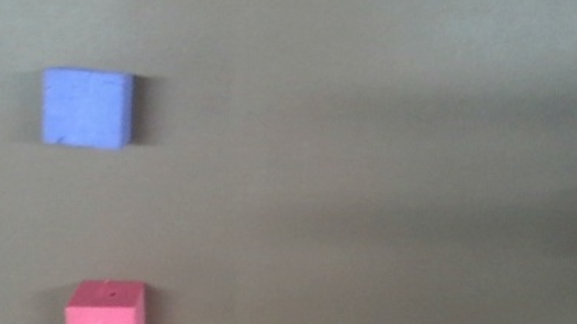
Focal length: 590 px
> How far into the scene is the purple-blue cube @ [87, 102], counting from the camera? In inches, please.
approx. 18.0 in
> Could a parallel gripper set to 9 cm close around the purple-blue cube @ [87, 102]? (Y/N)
Y
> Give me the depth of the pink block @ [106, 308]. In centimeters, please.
approx. 50.5 cm
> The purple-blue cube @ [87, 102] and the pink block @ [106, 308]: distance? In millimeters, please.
approx. 174 mm
